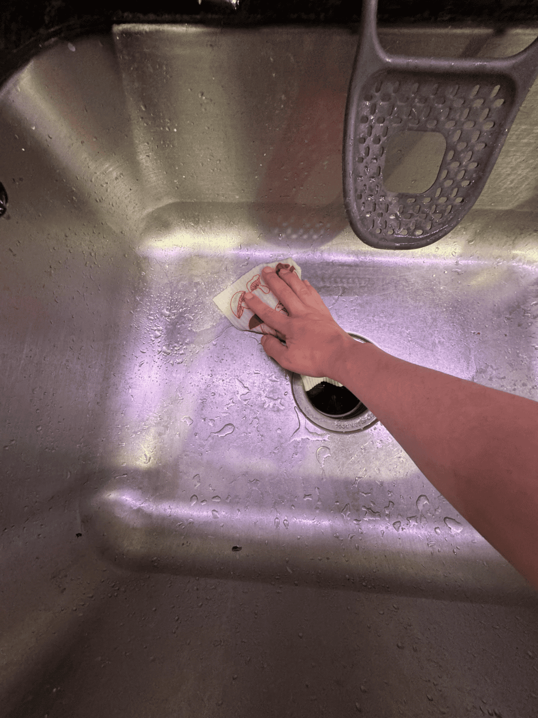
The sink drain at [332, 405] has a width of 11.0 cm.
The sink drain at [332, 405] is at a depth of 53.0 cm.
